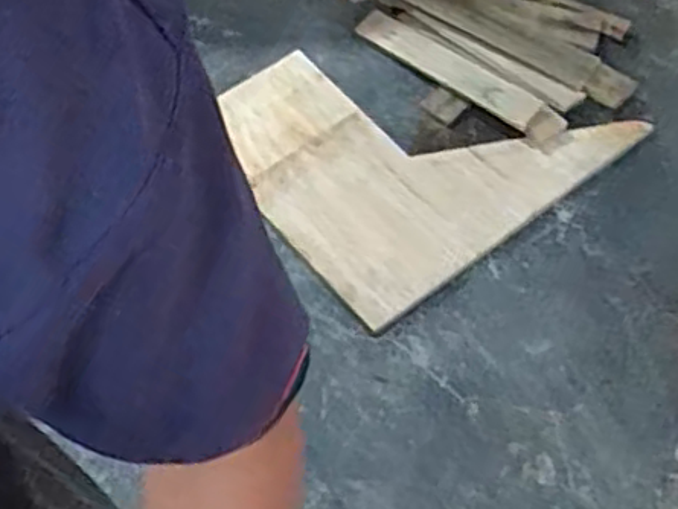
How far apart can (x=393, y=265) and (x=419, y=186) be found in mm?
158

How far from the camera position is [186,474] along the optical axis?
487 mm

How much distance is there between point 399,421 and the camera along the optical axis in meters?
1.317

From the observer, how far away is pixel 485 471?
1267 mm

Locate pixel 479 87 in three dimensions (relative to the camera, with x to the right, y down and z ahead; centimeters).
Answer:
(25.9, -30.9, 156.9)

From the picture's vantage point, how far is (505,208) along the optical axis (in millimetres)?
1465

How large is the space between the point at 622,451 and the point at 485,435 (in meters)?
0.198

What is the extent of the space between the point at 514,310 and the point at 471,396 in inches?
6.46

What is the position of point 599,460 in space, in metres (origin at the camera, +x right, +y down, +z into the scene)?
(0.379, 0.300, 1.254)

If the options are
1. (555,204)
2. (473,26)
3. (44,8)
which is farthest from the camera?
(473,26)

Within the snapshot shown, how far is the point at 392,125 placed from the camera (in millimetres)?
1628

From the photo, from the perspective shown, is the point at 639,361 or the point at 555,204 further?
the point at 555,204

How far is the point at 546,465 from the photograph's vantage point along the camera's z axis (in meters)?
1.260

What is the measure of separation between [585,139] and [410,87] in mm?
348

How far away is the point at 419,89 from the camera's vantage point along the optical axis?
1617 mm

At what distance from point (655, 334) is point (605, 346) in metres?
0.083

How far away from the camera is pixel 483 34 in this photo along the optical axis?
5.242 ft

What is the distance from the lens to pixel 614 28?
5.052ft

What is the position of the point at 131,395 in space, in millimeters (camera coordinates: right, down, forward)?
(-71, 48, 295)

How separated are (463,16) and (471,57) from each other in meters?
0.095

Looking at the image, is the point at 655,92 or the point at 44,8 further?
the point at 655,92

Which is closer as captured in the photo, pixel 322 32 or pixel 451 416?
pixel 451 416

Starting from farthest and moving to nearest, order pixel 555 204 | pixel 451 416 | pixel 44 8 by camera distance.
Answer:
1. pixel 555 204
2. pixel 451 416
3. pixel 44 8
